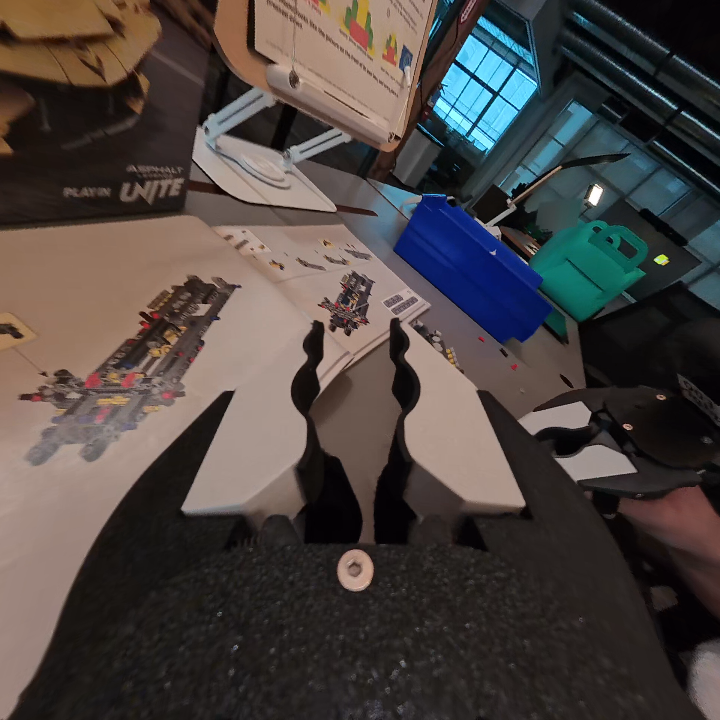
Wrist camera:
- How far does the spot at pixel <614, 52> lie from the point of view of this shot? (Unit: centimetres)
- 418.5 cm
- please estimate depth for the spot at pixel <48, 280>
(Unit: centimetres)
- 17.7 cm
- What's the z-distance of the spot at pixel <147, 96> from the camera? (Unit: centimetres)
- 20.4 cm
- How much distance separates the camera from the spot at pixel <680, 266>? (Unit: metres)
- 4.940 m
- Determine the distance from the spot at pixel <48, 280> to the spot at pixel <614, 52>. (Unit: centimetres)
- 689.5 cm
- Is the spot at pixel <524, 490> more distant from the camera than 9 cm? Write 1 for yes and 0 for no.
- 0
